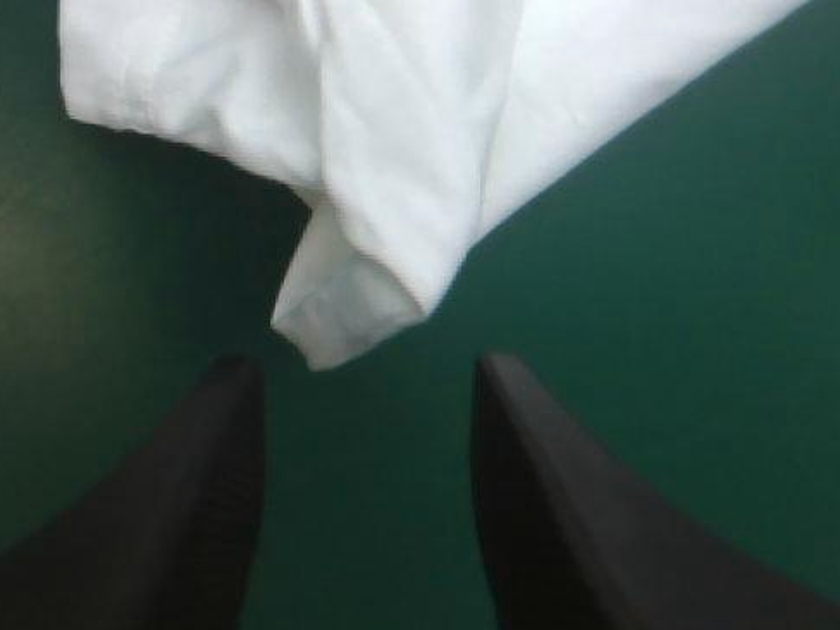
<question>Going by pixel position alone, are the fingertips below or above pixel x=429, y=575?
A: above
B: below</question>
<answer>A</answer>
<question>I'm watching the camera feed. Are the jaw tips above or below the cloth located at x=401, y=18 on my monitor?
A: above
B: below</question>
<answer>B</answer>
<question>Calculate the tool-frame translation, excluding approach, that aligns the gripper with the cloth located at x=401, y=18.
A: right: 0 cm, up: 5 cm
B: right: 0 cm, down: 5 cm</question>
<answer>A</answer>
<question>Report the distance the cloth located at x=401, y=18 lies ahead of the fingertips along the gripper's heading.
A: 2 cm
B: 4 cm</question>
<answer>B</answer>
